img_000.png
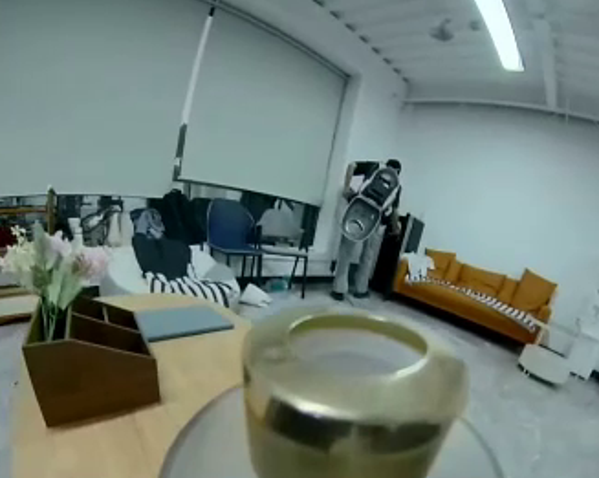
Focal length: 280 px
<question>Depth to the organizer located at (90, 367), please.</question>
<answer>0.8 ft</answer>
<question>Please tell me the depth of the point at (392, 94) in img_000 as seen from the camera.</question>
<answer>11.2 ft</answer>
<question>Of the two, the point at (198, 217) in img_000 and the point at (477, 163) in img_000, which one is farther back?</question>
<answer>The point at (477, 163) in img_000</answer>
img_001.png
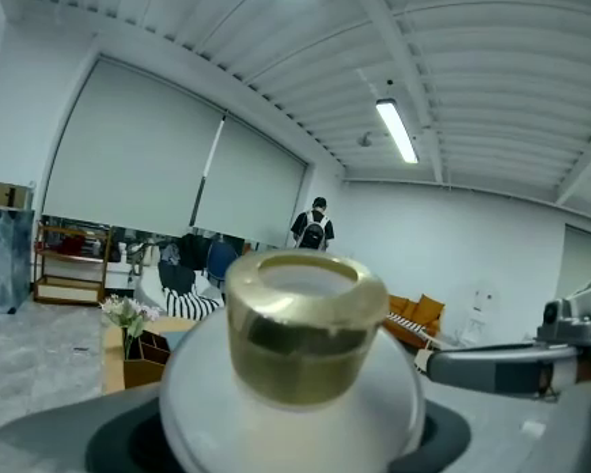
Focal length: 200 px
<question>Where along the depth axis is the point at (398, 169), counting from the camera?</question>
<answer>11.1 ft</answer>
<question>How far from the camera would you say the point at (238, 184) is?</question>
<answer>9.1 ft</answer>
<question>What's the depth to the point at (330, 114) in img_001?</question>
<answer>8.6 ft</answer>
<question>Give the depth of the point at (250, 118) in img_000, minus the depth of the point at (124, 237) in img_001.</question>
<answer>2.5 ft</answer>
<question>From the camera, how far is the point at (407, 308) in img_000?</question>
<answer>9.1 ft</answer>
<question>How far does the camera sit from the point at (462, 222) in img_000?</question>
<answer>9.7 ft</answer>
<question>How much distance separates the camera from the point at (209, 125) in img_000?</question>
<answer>7.9 ft</answer>
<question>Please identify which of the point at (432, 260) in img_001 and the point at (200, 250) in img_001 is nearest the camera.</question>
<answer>The point at (200, 250) in img_001</answer>
